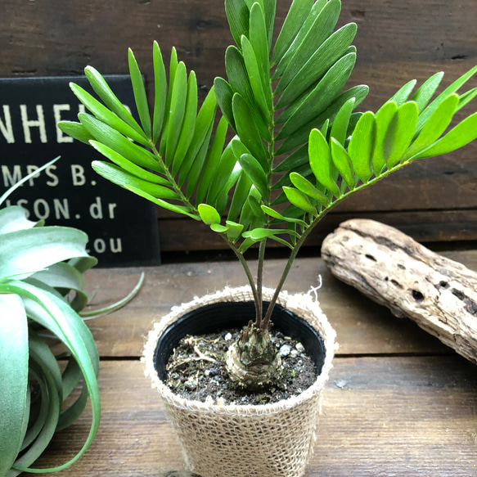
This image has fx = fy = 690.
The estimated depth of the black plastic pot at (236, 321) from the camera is 42 cm.
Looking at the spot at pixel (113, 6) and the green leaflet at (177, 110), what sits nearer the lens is the green leaflet at (177, 110).
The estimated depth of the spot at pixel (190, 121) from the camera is 32 cm.
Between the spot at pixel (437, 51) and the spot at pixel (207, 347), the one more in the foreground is the spot at pixel (207, 347).
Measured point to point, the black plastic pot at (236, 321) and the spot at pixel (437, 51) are 25 cm apart.
